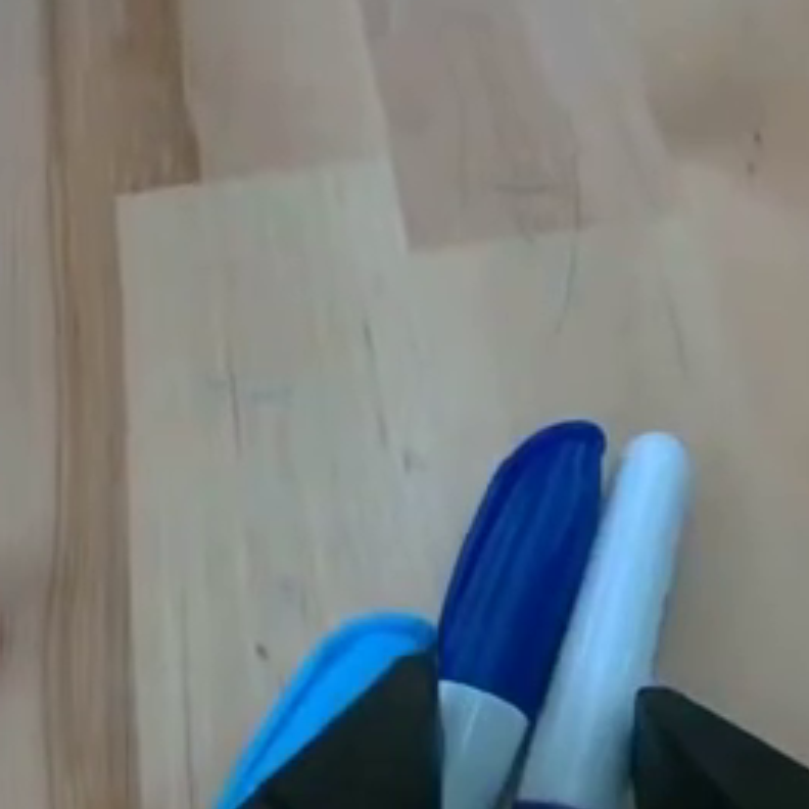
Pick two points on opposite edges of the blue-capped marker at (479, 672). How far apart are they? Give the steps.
True size ~ 1.2 cm
Opposite edges: (439, 659), (544, 693)
Size in pixels = sqrt((544 - 439)**2 + (693 - 659)**2) = 110 px
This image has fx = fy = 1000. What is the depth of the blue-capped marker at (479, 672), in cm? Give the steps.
Distance = focal length * true size / size in pixels = 1000 * 1.2 / 110 = 10.9 cm
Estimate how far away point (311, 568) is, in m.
0.124
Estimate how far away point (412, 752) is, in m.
0.091
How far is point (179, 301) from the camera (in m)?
0.139
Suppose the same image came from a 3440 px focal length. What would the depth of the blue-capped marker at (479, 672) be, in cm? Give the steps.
Distance = focal length * true size / size in pixels = 3440 * 1.2 / 110 = 37.5 cm
